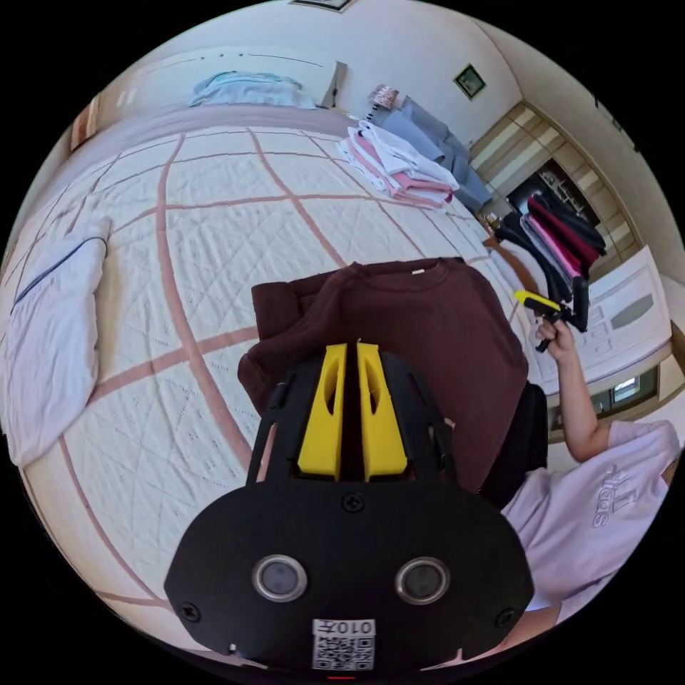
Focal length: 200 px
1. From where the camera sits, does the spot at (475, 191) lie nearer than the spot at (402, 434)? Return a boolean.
False
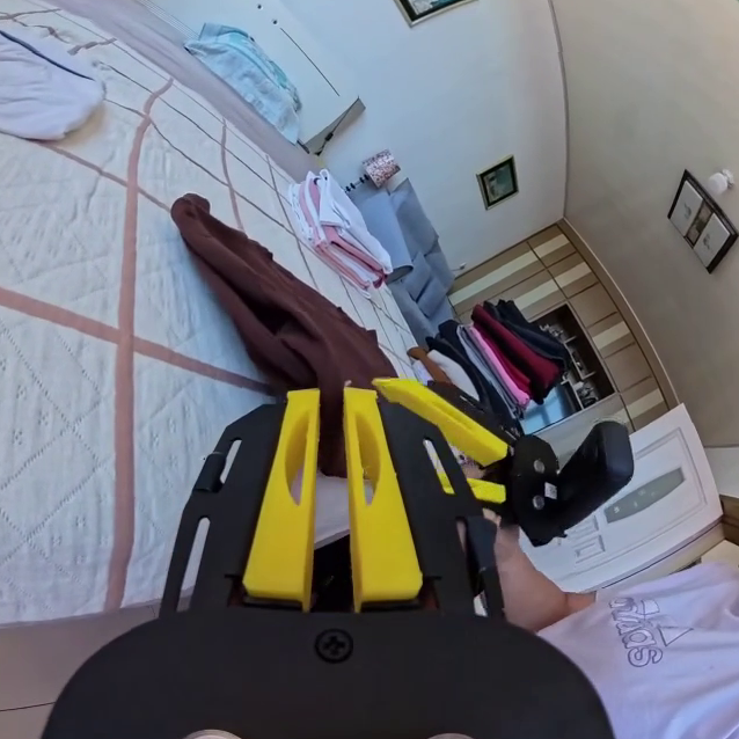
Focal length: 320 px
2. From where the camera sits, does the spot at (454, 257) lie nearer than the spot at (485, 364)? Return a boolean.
False
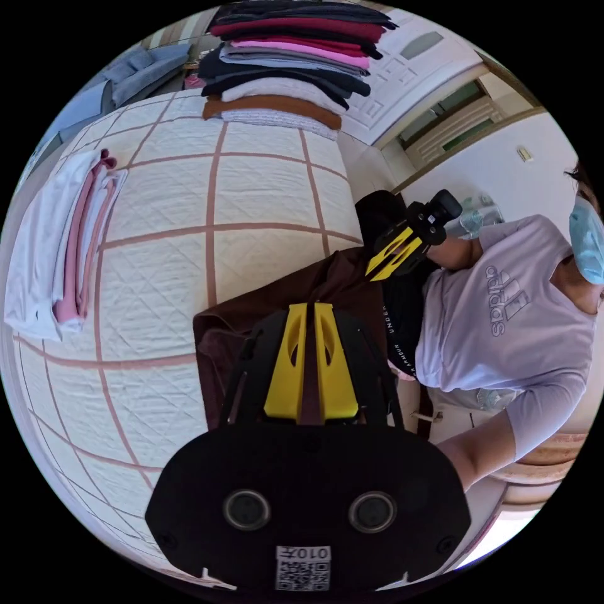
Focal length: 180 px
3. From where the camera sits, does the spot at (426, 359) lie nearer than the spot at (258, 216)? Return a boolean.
False
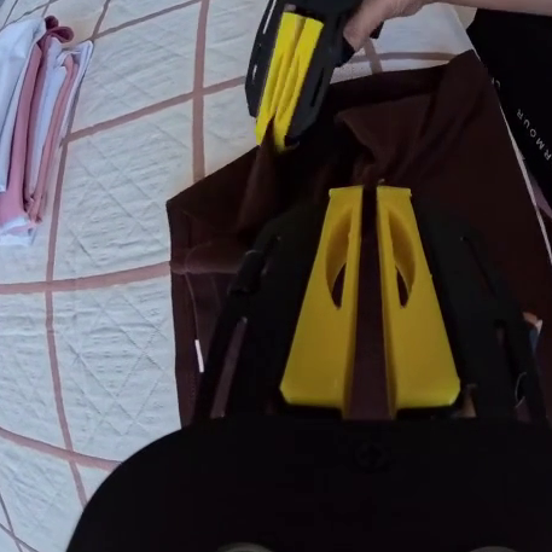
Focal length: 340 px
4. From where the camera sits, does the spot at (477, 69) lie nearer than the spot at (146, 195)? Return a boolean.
True
